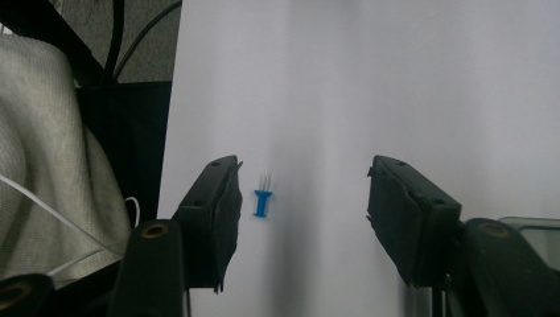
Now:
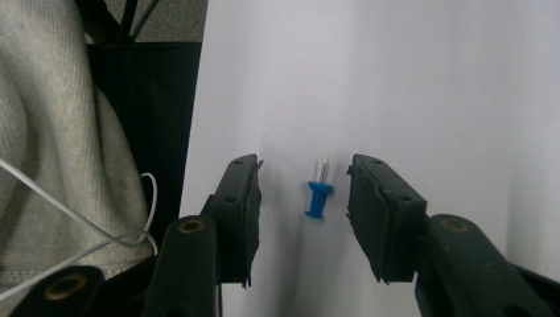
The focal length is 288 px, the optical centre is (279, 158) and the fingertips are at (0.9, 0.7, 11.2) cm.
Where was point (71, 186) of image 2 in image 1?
[65, 210]
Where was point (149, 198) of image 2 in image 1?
[133, 218]
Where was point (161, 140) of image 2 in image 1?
[143, 169]
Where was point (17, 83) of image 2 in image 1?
[16, 126]
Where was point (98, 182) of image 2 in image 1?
[88, 206]
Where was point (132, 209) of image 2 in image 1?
[118, 228]
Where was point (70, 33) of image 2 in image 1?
[63, 83]
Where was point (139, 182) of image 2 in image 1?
[123, 206]
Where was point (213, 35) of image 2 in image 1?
[184, 69]
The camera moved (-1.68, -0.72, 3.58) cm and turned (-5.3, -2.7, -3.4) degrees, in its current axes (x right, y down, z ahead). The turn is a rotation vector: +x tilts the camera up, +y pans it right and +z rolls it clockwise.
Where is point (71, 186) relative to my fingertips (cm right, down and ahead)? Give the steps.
In image 1: (65, 210)
Lens distortion: small, but there's too little parallax to triangulate reliably
Depth by eye ~ 15.8 cm
Right of the camera = (x - centre x) * depth / focal length = (71 - 279) * 15.8 / 288 = -11.4 cm
Down from the camera = (y - centre y) * depth / focal length = (186 - 158) * 15.8 / 288 = 1.5 cm
From the fingertips = (right, down, depth) - fingertips = (-11.4, 1.5, 15.8) - (0.9, 0.7, 11.2) = (-12.3, 0.8, 4.6) cm
Would the fingertips close on that exact spot? no
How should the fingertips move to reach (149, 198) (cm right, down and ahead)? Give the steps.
In image 1: (133, 218)
Lens distortion: small
With the camera's turn undone = (133, 218) rotated by (5.3, 2.7, 3.4) degrees = (149, 182)
Parallax in y = 182 - 198 = -16 px
Pixels from centre = 182 - 158 = 24 px
Depth = (focal length * move down - pixels from centre * move ahead) / parallax = (288 * (-0.72) - 24 * 3.58) / (-16) = (-207.36 - 85.92) / (-16) = -293.28 / (-16) = 18.3 cm
Right of the camera = (x - centre x) * depth / focal length = (149 - 279) * 18.3 / 288 = -8.3 cm
Down from the camera = (y - centre y) * depth / focal length = (198 - 158) * 18.3 / 288 = 2.5 cm
From the fingertips = (right, down, depth) - fingertips = (-8.3, 2.5, 18.3) - (0.9, 0.7, 11.2) = (-9.2, 1.8, 7.1) cm
Would the fingertips close on that exact spot? no
